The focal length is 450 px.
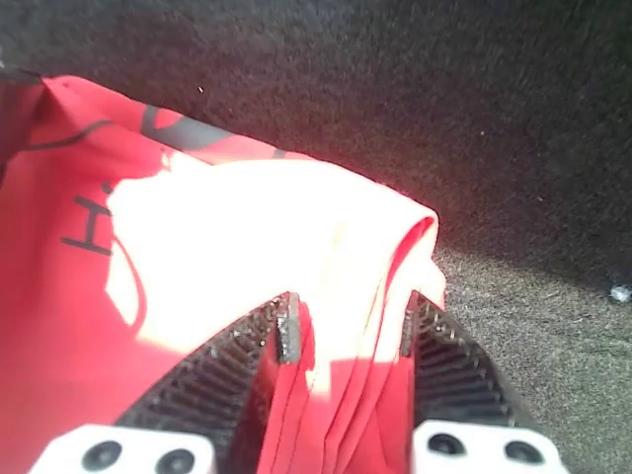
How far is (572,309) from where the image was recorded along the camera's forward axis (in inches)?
7.14

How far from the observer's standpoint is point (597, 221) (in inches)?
6.91

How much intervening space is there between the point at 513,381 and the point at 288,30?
0.168m

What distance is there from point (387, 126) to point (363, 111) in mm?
11

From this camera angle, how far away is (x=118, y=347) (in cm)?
17.2

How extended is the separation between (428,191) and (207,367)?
0.113m

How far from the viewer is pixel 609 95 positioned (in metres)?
0.168

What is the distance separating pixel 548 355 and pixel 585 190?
2.69 inches

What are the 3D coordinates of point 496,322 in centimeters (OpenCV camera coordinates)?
(7.5, 3.7, 18.4)

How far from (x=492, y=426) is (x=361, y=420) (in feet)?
0.261

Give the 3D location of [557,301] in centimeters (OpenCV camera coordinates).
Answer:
(9.9, 2.8, 18.1)

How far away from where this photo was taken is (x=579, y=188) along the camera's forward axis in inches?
6.84

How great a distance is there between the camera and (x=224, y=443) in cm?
8.0

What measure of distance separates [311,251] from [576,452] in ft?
0.485

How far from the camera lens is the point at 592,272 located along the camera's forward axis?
7.03 inches

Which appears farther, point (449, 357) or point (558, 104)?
point (558, 104)

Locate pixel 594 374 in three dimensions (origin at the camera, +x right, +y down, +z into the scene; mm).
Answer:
(117, 59, 186)

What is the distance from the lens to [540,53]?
167 mm

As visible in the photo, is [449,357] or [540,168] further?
[540,168]

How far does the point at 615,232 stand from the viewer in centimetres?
17.6

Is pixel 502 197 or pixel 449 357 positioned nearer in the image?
pixel 449 357
